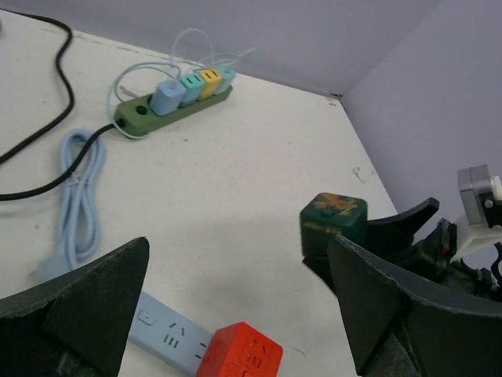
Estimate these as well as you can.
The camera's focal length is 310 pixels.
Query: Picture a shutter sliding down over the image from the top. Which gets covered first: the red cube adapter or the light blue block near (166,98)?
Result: the light blue block
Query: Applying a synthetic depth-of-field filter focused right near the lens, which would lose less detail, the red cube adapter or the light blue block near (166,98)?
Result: the red cube adapter
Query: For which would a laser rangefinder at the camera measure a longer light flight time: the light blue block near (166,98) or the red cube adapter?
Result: the light blue block
